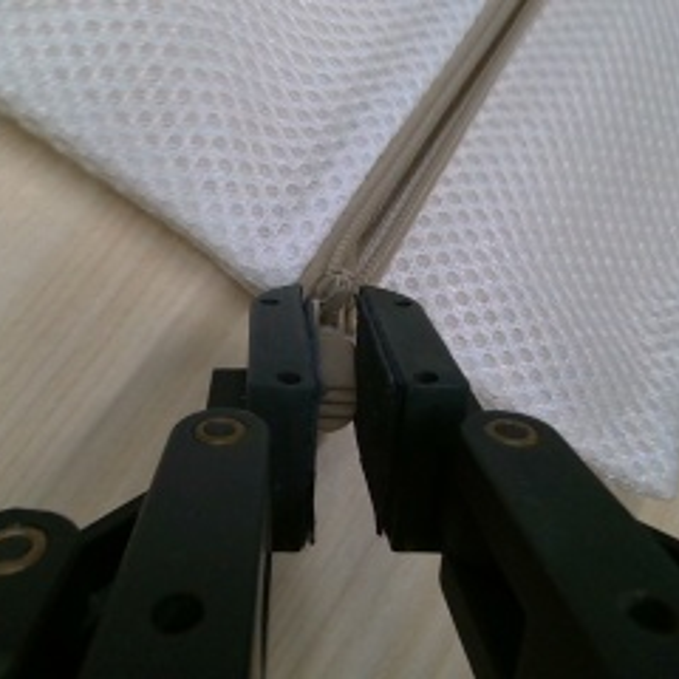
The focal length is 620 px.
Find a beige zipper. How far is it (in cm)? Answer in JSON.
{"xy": [352, 258], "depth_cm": 11.7}
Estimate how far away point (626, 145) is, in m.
0.156
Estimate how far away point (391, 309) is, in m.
0.097
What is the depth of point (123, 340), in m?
0.114
